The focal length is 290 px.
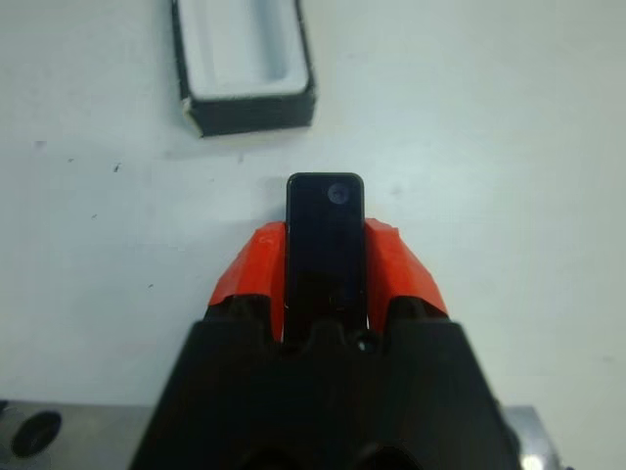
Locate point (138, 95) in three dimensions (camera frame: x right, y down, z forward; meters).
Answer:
(-0.077, -0.066, 0.121)

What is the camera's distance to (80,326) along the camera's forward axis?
0.348 ft

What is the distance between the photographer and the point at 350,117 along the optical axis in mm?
135

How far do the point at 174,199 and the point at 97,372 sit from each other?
7.0 centimetres

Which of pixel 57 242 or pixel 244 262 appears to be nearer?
pixel 244 262

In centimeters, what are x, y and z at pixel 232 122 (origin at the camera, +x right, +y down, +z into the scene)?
(-3.6, -5.2, 11.5)

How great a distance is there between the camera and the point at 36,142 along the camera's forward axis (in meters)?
0.11

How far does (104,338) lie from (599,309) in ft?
0.72

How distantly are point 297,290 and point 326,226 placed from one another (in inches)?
1.00

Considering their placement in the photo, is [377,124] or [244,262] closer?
[244,262]

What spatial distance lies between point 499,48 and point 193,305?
198 mm

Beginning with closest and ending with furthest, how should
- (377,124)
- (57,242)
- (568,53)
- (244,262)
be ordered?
1. (244,262)
2. (57,242)
3. (377,124)
4. (568,53)

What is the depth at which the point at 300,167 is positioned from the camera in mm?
128

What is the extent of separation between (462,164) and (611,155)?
9.3cm

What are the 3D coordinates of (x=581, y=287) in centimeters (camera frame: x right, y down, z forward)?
(12.8, 1.7, 14.2)

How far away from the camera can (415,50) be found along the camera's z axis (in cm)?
14.5

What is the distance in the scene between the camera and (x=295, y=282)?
105 millimetres

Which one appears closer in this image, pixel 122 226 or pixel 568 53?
pixel 122 226

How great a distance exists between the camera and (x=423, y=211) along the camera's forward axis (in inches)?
5.29

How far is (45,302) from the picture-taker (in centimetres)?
10.5

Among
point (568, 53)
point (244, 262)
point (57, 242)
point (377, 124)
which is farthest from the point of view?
point (568, 53)

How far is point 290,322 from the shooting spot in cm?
10.3

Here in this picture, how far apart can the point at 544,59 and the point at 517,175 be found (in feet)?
0.24
